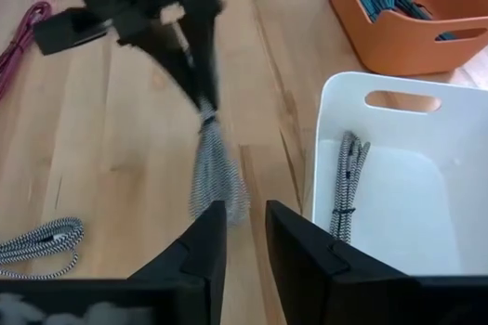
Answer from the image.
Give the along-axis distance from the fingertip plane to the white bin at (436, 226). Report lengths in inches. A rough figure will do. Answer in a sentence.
Counting only the direction the gripper points, the white bin at (436, 226) is ahead of the jaw tips by 5 in.

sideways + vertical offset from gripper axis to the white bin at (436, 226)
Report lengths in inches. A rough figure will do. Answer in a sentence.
In the plane at right angles to the fingers, the tool must move to align with the white bin at (436, 226) by 6 in to the right and 3 in down.

